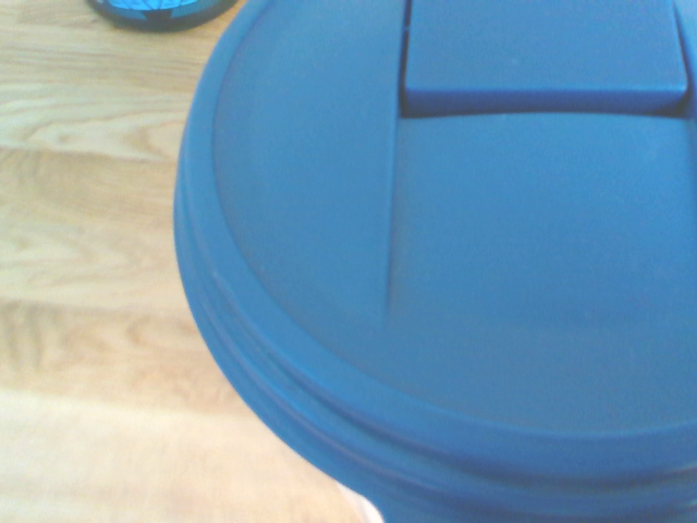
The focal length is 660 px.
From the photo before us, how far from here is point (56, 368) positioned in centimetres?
34.2

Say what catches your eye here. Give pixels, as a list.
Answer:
- blue lid (456,271)

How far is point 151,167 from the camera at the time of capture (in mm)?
393

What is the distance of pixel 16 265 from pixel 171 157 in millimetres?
104

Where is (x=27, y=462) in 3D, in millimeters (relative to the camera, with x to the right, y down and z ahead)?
(-156, 100, 323)

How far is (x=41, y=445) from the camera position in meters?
0.326

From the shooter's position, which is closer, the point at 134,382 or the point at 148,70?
the point at 134,382

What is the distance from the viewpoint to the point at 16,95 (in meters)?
0.419

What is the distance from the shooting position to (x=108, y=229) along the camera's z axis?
376 millimetres

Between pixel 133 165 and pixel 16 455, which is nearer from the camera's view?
pixel 16 455

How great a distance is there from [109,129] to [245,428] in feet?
0.670

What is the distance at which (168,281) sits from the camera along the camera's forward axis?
14.18 inches

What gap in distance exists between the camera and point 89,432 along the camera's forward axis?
328 mm

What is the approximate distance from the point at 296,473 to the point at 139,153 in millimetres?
209

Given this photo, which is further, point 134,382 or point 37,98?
point 37,98

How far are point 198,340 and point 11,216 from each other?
138 millimetres

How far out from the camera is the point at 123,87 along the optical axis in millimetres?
419

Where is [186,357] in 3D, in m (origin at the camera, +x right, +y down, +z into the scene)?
(-0.084, 0.053, 0.342)
